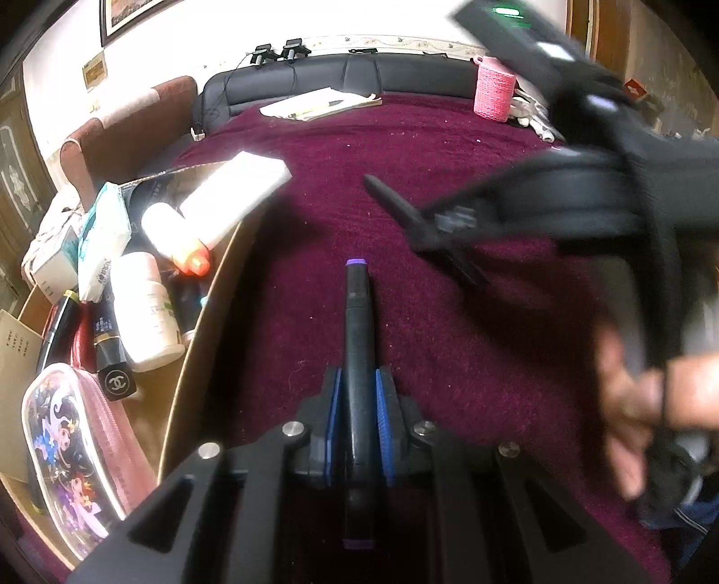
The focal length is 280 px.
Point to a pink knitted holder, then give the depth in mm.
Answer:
(493, 91), 382 mm

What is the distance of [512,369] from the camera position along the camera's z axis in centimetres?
12.9

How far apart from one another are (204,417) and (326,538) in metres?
0.08

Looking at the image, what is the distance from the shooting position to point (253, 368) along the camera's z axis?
13.3cm

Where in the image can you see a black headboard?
(360,72)

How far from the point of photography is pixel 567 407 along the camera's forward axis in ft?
0.36

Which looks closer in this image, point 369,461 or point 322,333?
point 369,461

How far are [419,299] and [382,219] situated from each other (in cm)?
8.0

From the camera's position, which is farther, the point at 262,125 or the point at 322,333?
the point at 262,125

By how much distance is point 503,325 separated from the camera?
0.15 m

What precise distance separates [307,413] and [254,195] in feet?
0.42

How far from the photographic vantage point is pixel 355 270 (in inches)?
6.02

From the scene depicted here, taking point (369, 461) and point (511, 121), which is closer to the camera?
point (369, 461)

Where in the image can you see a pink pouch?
(76, 453)

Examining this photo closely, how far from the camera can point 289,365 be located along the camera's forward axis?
0.440ft

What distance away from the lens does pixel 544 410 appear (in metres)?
0.11

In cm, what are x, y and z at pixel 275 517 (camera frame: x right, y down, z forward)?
(-1.8, 4.6, 4.4)

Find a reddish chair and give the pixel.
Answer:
[126,130]

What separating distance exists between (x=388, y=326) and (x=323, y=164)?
21.1 cm

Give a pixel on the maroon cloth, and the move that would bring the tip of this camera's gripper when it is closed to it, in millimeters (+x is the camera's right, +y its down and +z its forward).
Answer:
(404, 148), offset (56, -226, 169)

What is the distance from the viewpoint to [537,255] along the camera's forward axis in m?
0.18

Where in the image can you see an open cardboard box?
[202,332]

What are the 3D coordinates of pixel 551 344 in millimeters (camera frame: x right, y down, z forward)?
(116, 25, 136)
